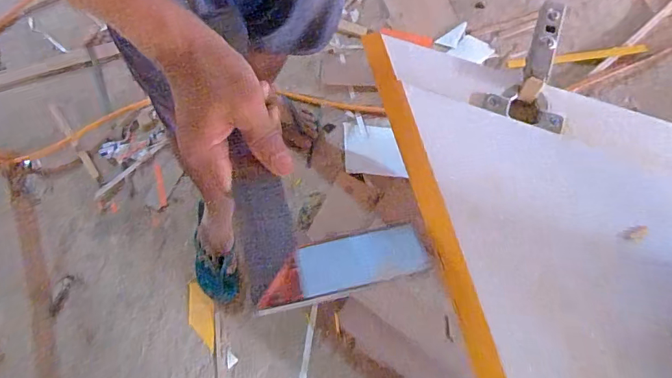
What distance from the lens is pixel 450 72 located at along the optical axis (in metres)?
0.369

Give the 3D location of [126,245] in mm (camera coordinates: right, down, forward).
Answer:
(-545, 146, 1126)

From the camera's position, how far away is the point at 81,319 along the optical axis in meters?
1.080

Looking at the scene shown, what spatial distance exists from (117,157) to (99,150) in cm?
5.5

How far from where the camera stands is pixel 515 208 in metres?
0.336

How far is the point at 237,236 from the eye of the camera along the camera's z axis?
1.109 m

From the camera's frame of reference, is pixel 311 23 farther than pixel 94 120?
No

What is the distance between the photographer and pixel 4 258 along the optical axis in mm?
1155

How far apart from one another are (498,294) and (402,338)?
825 millimetres

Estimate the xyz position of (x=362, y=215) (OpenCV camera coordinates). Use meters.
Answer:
(0.062, 0.064, 1.152)

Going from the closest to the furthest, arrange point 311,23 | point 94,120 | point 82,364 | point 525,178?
point 525,178, point 311,23, point 82,364, point 94,120

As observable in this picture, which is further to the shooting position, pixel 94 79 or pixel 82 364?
pixel 94 79

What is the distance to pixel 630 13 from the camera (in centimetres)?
136.5

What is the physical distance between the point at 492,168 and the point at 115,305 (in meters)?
1.062

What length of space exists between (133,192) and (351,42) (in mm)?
741

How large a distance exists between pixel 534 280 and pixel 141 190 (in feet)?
3.421

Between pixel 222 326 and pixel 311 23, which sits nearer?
pixel 311 23

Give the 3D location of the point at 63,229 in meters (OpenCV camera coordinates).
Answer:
(-0.703, 0.104, 1.097)

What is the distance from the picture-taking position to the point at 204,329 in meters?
1.089

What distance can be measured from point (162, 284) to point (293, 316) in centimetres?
34.1

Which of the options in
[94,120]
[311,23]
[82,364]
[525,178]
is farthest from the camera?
[94,120]

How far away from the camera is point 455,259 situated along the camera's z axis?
1.073 feet

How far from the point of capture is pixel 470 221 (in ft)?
1.077
